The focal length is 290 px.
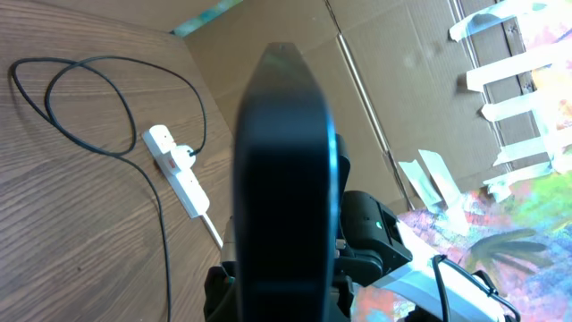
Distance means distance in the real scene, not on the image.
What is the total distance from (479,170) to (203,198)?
810 millimetres

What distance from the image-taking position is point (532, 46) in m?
0.760

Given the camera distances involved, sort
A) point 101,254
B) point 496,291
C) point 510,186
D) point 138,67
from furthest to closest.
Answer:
point 510,186 > point 138,67 > point 101,254 > point 496,291

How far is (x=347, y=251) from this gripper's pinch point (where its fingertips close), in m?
0.164

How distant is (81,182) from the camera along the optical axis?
426 mm

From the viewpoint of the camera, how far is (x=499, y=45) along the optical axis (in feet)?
2.534

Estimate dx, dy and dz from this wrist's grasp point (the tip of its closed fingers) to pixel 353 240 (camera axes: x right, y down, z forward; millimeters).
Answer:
(59, 35, 159)

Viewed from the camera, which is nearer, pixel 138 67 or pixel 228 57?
pixel 138 67

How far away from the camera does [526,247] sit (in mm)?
926

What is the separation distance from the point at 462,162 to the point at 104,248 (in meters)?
0.933

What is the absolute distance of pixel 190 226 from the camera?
1.991 feet

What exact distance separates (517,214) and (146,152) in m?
1.071

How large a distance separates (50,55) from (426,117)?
892 millimetres

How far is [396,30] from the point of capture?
0.811 metres

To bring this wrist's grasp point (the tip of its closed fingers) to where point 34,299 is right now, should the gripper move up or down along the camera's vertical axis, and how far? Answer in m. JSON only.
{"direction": "down", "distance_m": 0.120}

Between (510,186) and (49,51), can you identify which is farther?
(510,186)

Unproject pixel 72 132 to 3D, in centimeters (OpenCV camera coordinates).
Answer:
(-33.1, -4.5, 44.5)

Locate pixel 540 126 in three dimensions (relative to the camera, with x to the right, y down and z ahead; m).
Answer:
(0.717, -0.099, 0.813)

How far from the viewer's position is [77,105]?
1.545 feet

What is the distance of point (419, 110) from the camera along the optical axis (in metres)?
0.859

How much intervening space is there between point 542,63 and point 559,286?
2.372 ft

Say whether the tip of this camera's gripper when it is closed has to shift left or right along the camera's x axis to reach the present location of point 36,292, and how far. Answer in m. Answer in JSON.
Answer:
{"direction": "left", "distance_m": 0.283}

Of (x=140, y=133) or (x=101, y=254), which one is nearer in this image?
(x=101, y=254)

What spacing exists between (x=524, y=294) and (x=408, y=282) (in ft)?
3.337

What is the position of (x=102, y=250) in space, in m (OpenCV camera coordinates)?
(-0.265, 0.128, 0.414)

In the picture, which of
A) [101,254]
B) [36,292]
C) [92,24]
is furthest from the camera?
[92,24]

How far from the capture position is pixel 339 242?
250mm
